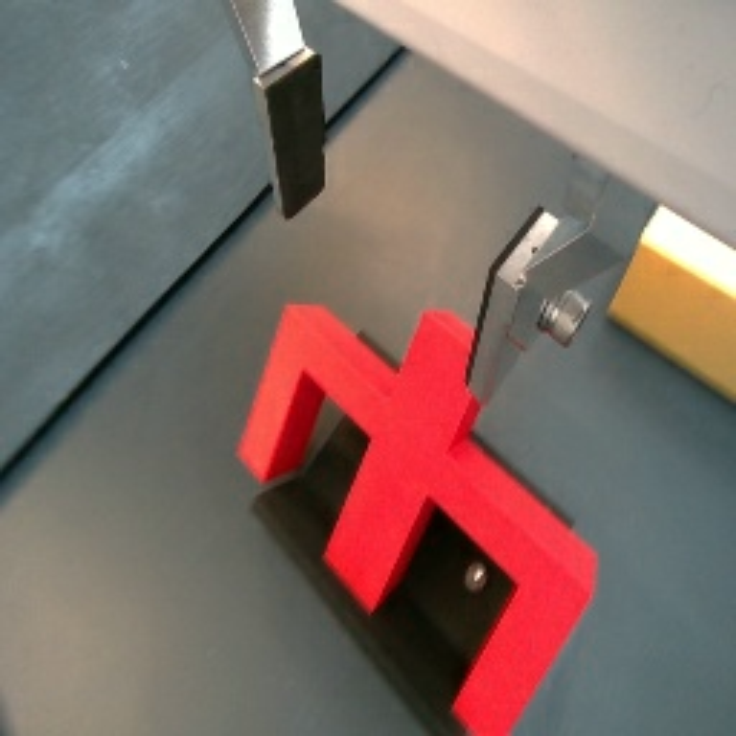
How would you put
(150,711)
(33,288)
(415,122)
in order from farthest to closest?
(415,122) > (33,288) > (150,711)

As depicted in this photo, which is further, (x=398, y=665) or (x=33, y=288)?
(x=33, y=288)

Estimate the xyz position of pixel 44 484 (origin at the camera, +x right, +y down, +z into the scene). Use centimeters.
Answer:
(-19.6, 5.4, 27.6)

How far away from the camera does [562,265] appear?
0.103 meters

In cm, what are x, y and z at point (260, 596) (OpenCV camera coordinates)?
(-5.3, 9.2, 23.8)

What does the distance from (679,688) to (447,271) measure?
0.209 meters

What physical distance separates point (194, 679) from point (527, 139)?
352 mm

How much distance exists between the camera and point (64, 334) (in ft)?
0.936

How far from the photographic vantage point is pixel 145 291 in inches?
12.04

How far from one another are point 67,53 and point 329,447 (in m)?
0.254

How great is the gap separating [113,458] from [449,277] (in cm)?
23.3

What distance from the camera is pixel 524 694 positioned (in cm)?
16.9

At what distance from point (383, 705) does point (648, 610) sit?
0.438 feet

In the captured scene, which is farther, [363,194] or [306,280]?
[363,194]

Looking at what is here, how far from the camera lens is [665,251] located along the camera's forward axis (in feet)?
0.754

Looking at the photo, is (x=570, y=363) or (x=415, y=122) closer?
(x=570, y=363)

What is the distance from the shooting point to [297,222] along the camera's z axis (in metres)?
0.337

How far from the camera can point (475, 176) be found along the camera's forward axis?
33.7 cm

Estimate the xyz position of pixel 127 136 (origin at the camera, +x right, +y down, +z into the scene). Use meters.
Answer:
(-0.157, -0.117, 0.301)

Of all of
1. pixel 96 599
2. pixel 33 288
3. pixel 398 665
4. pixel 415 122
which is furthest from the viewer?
pixel 415 122

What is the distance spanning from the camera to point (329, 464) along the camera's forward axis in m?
0.255

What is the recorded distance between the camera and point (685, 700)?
202 mm

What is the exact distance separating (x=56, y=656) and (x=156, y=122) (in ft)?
0.835
